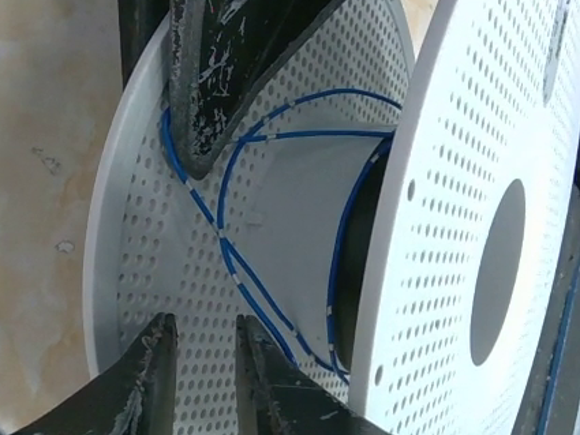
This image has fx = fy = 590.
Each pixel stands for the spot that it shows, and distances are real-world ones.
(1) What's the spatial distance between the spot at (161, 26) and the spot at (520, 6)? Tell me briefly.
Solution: Straight line: 7.9 cm.
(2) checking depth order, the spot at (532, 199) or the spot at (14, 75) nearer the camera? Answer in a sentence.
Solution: The spot at (14, 75) is closest.
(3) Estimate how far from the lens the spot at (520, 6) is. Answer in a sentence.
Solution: The spot at (520, 6) sits about 14.1 cm away.
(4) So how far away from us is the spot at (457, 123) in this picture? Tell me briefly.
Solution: 11.8 cm from the camera.
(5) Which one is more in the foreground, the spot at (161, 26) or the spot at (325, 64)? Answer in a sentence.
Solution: Pretty sure it's the spot at (161, 26).
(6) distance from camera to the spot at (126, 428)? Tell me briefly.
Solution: 8.4 cm, roughly.
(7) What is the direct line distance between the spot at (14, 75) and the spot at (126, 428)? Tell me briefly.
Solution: ~11.7 cm
